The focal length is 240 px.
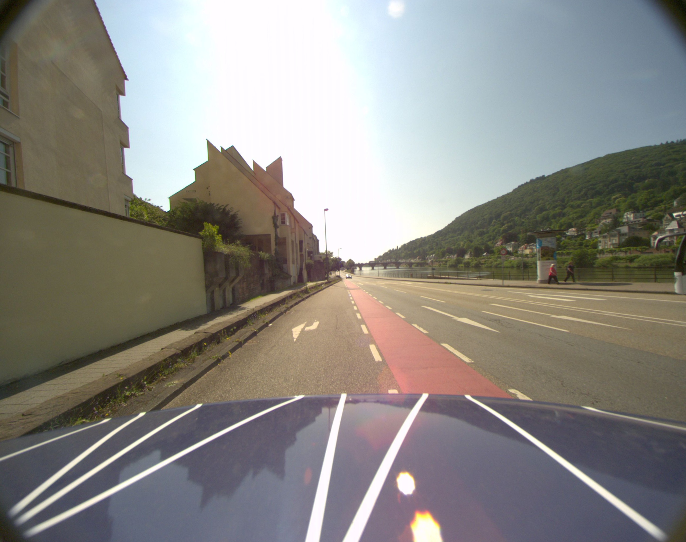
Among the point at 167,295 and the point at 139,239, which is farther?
the point at 167,295

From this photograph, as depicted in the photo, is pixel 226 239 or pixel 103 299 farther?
pixel 226 239

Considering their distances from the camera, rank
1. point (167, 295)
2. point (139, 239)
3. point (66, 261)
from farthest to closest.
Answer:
point (167, 295)
point (139, 239)
point (66, 261)

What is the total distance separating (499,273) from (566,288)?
10.1 m

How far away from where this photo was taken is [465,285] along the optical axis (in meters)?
24.9

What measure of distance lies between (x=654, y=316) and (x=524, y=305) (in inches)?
140

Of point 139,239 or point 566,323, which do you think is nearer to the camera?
point 139,239

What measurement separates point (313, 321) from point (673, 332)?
968cm

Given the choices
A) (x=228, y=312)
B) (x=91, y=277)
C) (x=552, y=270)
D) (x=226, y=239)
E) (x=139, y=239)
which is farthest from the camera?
(x=226, y=239)

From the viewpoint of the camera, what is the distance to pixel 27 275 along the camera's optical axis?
367cm

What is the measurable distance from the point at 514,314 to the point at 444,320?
301cm

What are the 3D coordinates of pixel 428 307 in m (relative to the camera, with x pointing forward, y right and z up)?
(10.80, 3.77, -1.54)

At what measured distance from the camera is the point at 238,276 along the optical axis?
1169cm

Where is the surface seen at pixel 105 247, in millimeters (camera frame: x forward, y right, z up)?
(5018, -4980, 556)

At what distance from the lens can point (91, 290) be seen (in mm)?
4680

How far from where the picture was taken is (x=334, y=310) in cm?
1051

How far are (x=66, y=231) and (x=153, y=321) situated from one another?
291 centimetres

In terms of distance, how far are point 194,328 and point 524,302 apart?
46.0ft

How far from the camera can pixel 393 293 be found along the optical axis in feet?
58.7

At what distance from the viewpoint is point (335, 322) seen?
8124 millimetres

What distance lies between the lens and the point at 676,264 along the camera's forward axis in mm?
10262

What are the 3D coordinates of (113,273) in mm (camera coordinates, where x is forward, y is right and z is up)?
(5183, -4971, -1)

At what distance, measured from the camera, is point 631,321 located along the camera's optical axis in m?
7.30
